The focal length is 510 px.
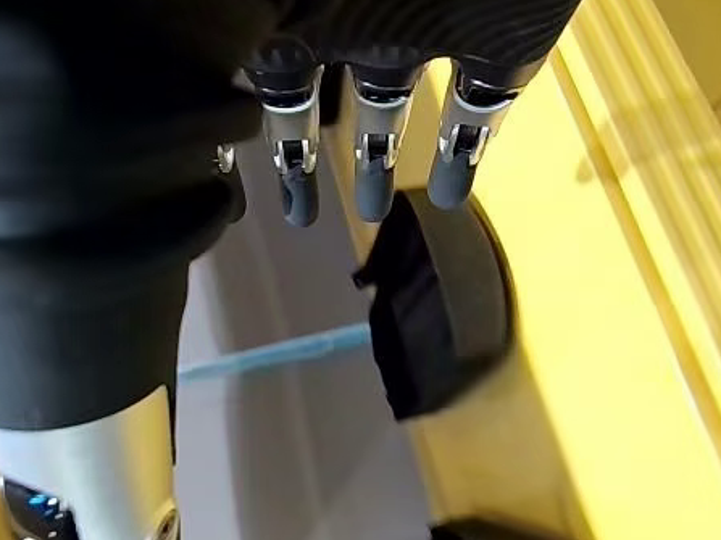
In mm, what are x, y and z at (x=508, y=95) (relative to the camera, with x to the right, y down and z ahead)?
(38, -44, 134)

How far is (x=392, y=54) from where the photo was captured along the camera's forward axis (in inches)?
3.81

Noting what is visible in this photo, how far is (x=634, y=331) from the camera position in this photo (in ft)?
0.752

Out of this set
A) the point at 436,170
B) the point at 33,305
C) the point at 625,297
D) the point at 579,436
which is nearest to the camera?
the point at 33,305

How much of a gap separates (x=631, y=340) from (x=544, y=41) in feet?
0.582

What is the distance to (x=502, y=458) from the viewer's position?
0.373 m

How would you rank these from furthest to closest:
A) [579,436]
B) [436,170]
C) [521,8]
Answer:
[579,436] > [436,170] > [521,8]

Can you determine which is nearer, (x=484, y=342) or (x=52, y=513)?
(x=52, y=513)

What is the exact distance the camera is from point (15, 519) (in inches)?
2.58

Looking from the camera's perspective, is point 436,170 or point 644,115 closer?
point 436,170

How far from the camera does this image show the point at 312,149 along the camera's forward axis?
172 mm

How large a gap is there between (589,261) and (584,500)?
139mm

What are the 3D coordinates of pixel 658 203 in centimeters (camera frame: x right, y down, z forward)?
(12.4, -2.7, 21.9)

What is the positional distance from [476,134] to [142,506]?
12.7cm

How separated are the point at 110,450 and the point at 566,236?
0.244 meters

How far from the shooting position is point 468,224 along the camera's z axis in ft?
1.024

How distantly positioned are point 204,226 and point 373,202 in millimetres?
142

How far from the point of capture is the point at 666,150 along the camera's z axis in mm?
228

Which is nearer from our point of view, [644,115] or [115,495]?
[115,495]

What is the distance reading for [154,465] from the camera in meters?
0.070

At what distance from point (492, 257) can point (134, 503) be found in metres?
0.269

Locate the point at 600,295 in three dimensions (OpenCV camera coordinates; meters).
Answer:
(0.114, 0.013, 0.245)

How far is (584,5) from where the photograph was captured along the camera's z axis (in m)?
0.247
